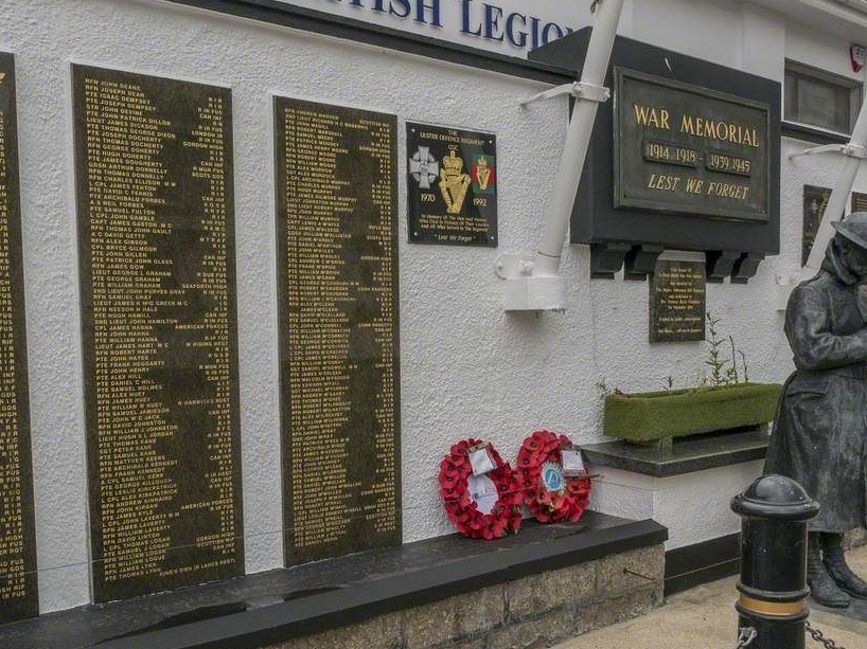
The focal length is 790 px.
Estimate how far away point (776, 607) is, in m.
1.96
